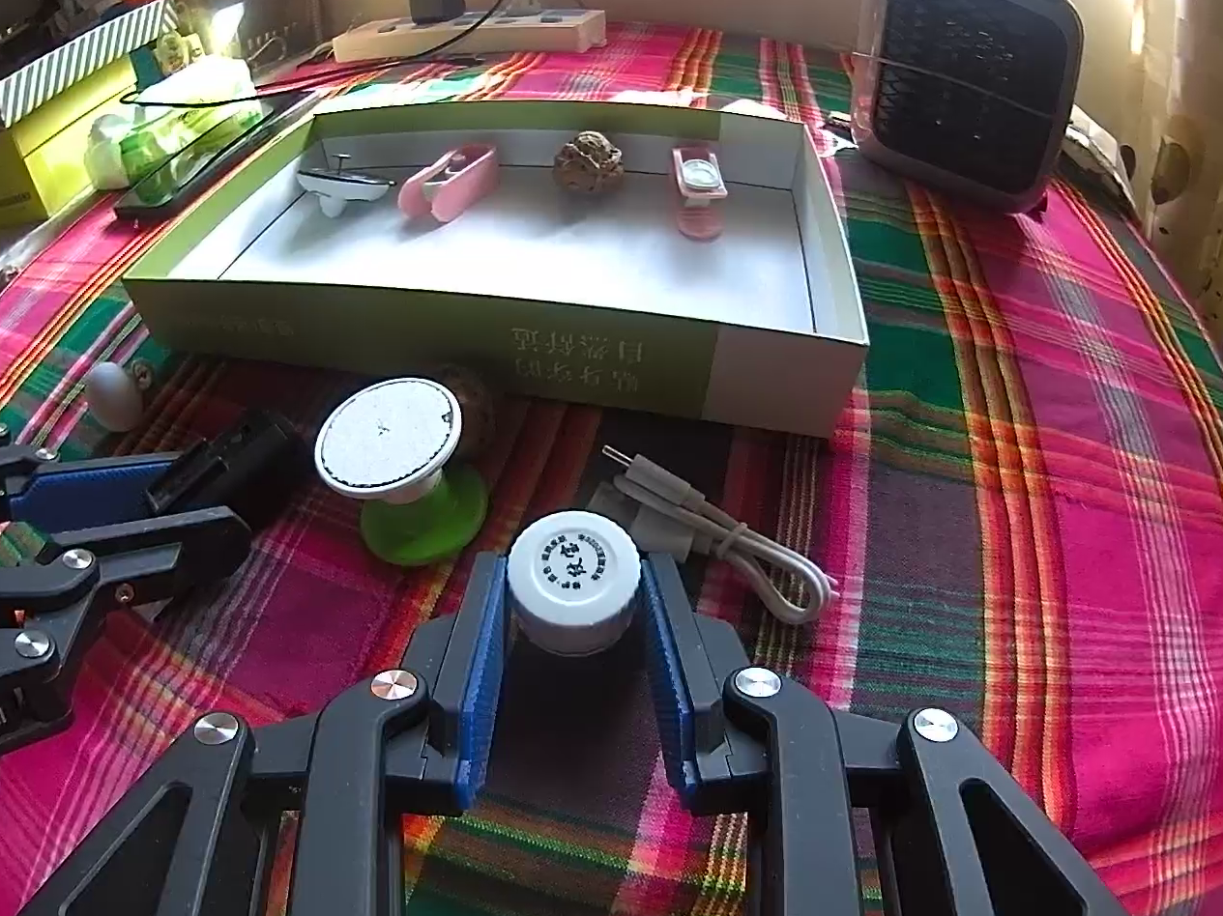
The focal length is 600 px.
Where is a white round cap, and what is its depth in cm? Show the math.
Pixel: (573, 568)
Endpoints: (509, 583), (638, 583)
Size in pixels = 638 - 509 = 129 px
Physical size ≈ 2.5 cm
Depth = focal length * physical size / size in pixels = 600 * 2.5 / 129 = 11.6 cm
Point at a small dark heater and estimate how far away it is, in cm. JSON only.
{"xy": [971, 45], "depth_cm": 18.7}
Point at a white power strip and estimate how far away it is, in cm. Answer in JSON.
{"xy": [558, 28], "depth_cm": 40.0}
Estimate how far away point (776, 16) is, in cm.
44.7
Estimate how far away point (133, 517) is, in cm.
13.2
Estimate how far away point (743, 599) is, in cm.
12.8
